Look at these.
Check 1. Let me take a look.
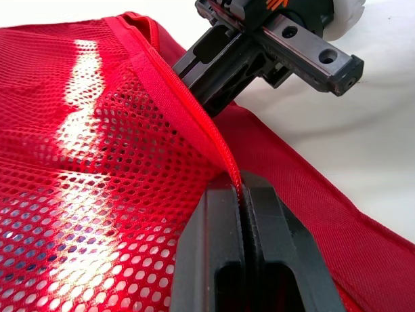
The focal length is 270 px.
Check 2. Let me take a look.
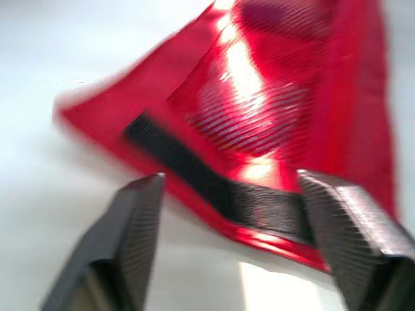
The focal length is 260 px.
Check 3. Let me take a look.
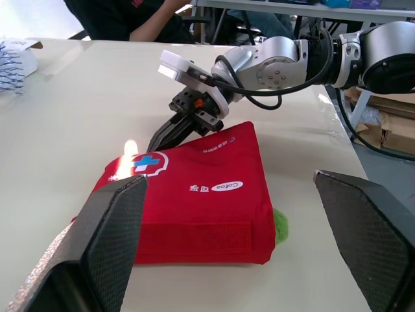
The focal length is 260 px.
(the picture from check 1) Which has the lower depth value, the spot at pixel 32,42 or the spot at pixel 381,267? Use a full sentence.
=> Weighing the spot at pixel 32,42 against the spot at pixel 381,267 for camera distance, the nearer is the spot at pixel 381,267.
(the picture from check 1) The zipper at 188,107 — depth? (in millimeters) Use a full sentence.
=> Measured from the camera, the zipper at 188,107 is 106 millimetres away.
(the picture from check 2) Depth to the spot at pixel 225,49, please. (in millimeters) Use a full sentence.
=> Relative to the camera, the spot at pixel 225,49 sits at a depth of 194 millimetres.
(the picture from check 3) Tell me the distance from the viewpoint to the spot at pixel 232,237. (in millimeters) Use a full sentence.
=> The distance from the camera to the spot at pixel 232,237 is 203 millimetres.
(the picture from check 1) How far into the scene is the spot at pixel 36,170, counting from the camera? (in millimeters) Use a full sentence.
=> Seen from the camera, the spot at pixel 36,170 lies at a depth of 122 millimetres.
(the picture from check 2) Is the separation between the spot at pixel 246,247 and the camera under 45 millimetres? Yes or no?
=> no
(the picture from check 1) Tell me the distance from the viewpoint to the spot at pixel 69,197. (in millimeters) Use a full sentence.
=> The spot at pixel 69,197 lies at roughly 111 millimetres from the camera.
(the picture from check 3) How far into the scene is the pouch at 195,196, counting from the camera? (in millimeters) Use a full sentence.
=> The pouch at 195,196 appears at a camera distance of 222 millimetres.
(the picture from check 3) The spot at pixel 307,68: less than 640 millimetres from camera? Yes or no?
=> yes
